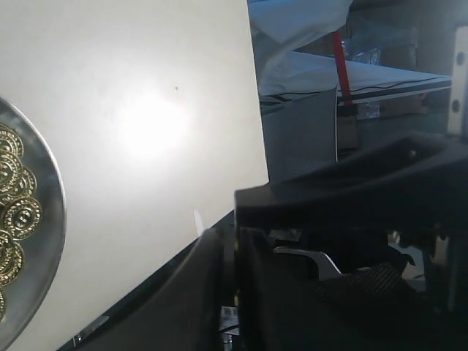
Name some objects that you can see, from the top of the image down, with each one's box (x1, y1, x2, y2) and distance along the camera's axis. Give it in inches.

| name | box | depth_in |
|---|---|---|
| white plastic bag | [249, 0, 352, 86] | 78.8 |
| red strap | [332, 31, 352, 105] | 86.5 |
| white plastic bag | [259, 52, 450, 102] | 86.4 |
| round metal tray | [0, 99, 66, 350] | 11.8 |
| gold coin | [0, 167, 37, 206] | 11.3 |
| gold coin | [1, 197, 42, 241] | 11.2 |
| gold coin | [0, 244, 24, 287] | 10.9 |

